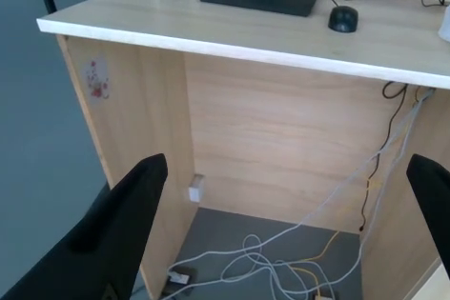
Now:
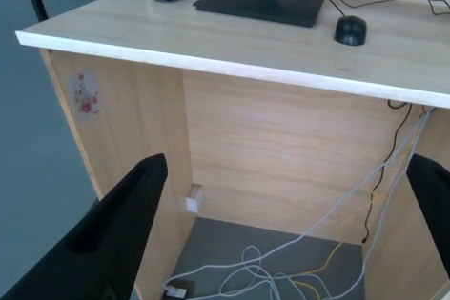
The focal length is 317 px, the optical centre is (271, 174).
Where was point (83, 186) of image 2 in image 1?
[87, 178]
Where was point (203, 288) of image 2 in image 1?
[205, 274]
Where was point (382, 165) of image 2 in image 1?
[378, 153]
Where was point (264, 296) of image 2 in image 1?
[264, 282]
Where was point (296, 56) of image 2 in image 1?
[293, 41]
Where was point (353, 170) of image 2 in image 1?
[349, 159]
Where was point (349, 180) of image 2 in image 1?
[346, 169]
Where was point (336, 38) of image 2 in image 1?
[330, 26]
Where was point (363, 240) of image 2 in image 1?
[360, 228]
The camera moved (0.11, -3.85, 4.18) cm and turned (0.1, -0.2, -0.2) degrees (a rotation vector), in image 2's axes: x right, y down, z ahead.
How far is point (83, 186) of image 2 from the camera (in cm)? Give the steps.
Same point in image 1: (87, 178)
Lens distortion: small
Corrected for the turn = (87, 178) rotated by (-0.1, 0.2, 0.2) degrees = (88, 178)
Disparity in y = 178 - 186 = -8 px, too small to triangulate
Depth ≈ 149.8 cm
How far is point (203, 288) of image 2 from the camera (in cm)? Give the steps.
Same point in image 1: (205, 274)
Lens distortion: small
Corrected for the turn = (205, 274) rotated by (-0.1, 0.2, 0.2) degrees = (206, 274)
Disparity in y = 274 - 288 = -14 px
Pixels from centre = 274 - 174 = 100 px
Depth = (focal length * move down - pixels from centre * move ahead) / disparity = (317 * (-3.85) - 100 * 4.18) / (-14) = (-1220.45 - 418) / (-14) = -1638.45 / (-14) = 117.0 cm
